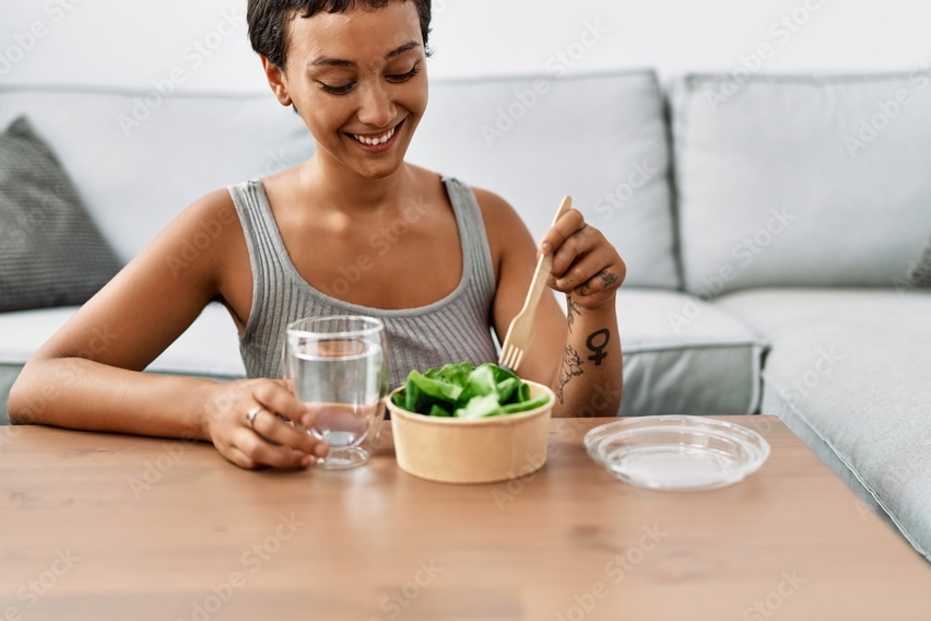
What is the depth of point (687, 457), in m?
0.94
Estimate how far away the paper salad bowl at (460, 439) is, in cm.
86.7
